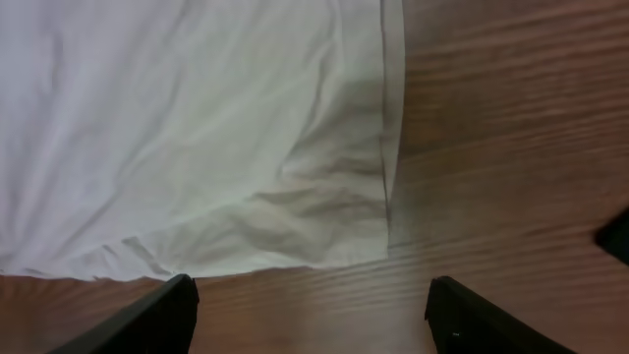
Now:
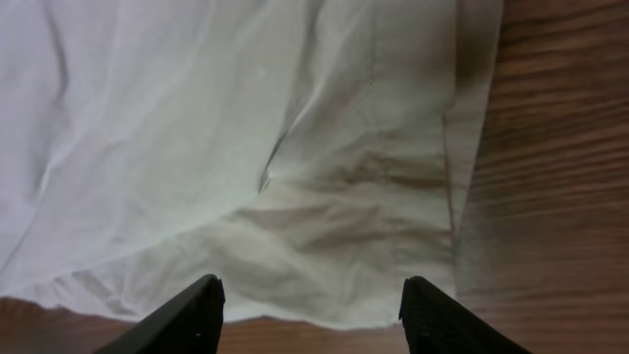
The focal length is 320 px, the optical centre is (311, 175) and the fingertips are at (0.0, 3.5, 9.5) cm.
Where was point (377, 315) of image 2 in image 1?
[343, 255]
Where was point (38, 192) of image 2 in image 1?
[122, 175]
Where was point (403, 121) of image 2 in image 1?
[360, 139]
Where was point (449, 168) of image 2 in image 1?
[384, 165]
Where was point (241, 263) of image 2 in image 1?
[256, 229]
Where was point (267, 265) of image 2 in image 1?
[274, 229]
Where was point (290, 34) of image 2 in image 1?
[304, 92]
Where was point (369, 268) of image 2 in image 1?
[340, 224]
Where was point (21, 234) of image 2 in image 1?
[98, 208]
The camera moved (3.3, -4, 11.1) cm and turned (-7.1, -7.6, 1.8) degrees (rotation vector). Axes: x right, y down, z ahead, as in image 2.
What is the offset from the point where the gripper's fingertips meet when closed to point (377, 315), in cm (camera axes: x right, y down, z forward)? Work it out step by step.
Same point in image 1: (343, 255)
Lens distortion: small
Corrected for the turn = (343, 255) rotated by (7.1, 7.6, -1.8) degrees = (387, 213)
Parallax in y = 213 − 315 = -102 px
Pixels from centre = 213 − 175 = 38 px
Depth = (focal length × move down − pixels from centre × move ahead) / parallax = (320 × (-4) − 38 × 11.1) / (-102) = (-1280 − 421.8) / (-102) = -1701.8 / (-102) = 16.7 cm
Right of the camera = (x − centre x) × depth / focal length = (377 − 311) × 16.7 / 320 = 3.4 cm
Down from the camera = (y − centre y) × depth / focal length = (315 − 175) × 16.7 / 320 = 7.3 cm
Offset = (right, down, depth) − fingertips = (3.4, 7.3, 16.7) − (0.0, 3.5, 9.5) = (3.4, 3.8, 7.2) cm
Between the fingers? no
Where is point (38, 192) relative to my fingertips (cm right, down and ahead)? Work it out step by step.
Same point in image 1: (122, 175)
Lens distortion: small
Corrected for the turn = (122, 175) rotated by (7.1, 7.6, -1.8) degrees = (174, 141)
Parallax in x = 174 − 38 = 136 px
Pixels from centre = 174 − 311 = -137 px
Depth = (focal length × move right − pixels from centre × move ahead) / parallax = (320 × 3.3 − (-137) × 11.1) / 136 = (1056 − (-1520.7)) / 136 = 2576.7 / 136 = 18.9 cm
Right of the camera ≈ -16.3 cm
Down from the camera ≈ 1.0 cm
Offset = (right, down, depth) − fingertips = (-16.3, 1.0, 18.9) − (0.0, 3.5, 9.5) = (-16.3, -2.5, 9.4) cm
Between the fingers? no
